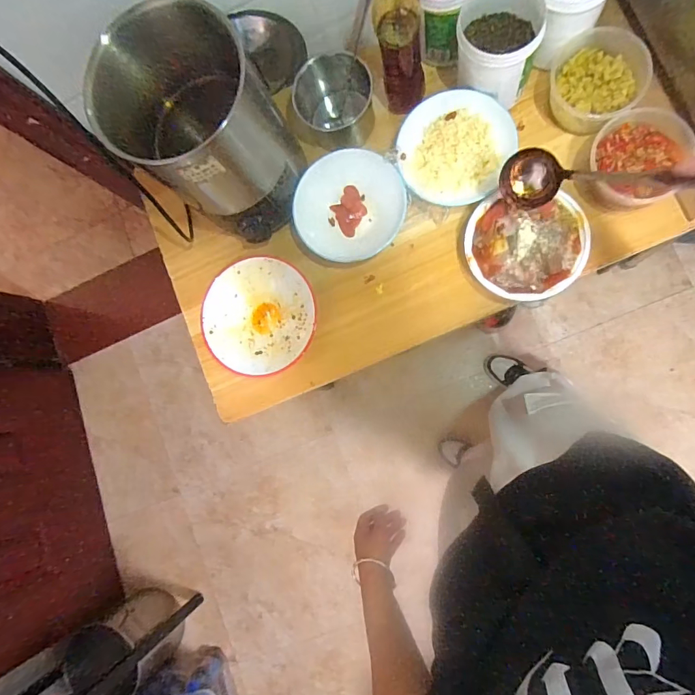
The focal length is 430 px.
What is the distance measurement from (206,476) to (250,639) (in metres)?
0.588

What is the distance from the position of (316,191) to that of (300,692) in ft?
4.950

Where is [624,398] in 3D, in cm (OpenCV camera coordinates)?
(83.7, 15.4, 124.7)

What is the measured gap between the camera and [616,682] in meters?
0.211

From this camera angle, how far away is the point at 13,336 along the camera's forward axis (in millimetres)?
1425

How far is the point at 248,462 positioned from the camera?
1464mm

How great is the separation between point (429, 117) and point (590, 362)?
3.181ft

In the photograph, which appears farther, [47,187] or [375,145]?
[47,187]

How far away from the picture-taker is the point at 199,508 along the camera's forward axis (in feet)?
4.895

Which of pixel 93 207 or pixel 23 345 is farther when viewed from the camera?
pixel 93 207

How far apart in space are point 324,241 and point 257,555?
118.3cm

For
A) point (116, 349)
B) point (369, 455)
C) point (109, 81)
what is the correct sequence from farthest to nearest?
point (116, 349) > point (369, 455) > point (109, 81)

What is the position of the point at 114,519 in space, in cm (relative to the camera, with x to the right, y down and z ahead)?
(-81.9, 60.9, 155.5)

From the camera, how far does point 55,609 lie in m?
1.306

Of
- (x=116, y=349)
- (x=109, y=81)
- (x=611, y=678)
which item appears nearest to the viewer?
(x=611, y=678)

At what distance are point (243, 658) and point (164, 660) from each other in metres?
0.262

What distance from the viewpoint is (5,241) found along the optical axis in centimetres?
177.0

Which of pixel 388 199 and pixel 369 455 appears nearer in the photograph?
pixel 388 199

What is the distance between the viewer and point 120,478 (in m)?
1.585

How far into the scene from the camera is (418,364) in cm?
139.7

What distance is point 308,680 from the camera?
1.353m

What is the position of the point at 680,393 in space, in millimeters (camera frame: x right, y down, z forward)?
(995, 137, 1225)

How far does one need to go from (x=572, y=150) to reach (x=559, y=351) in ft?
2.636
